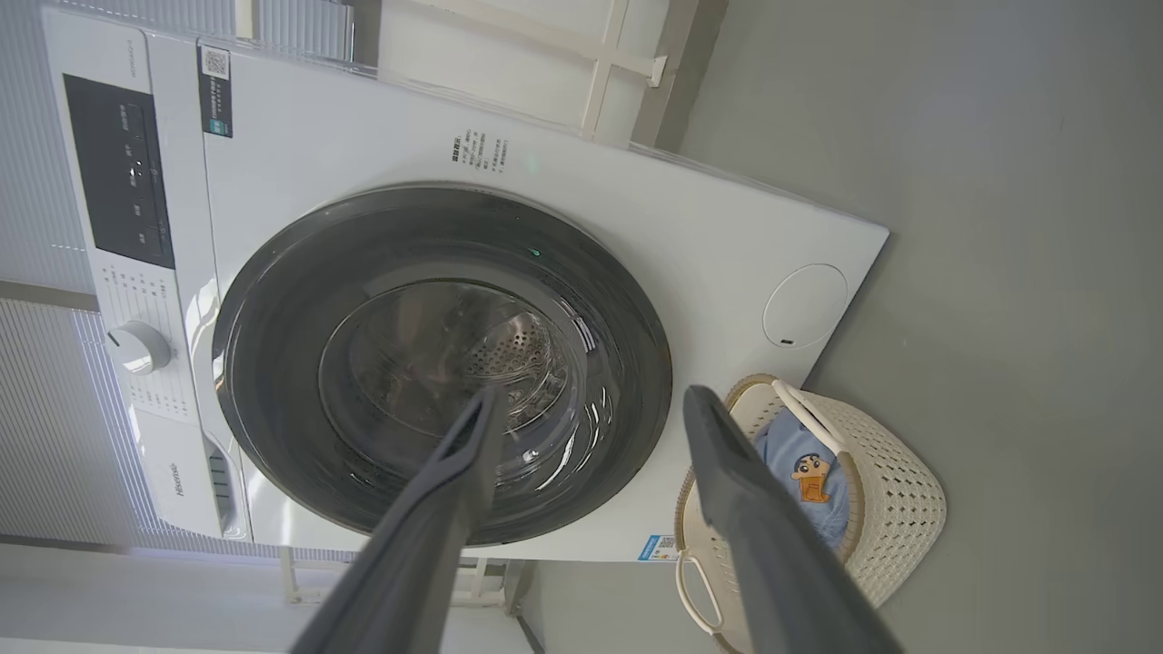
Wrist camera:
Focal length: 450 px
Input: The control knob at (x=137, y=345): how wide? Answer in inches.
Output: 2.1in
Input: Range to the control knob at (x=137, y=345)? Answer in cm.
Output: 41.9cm
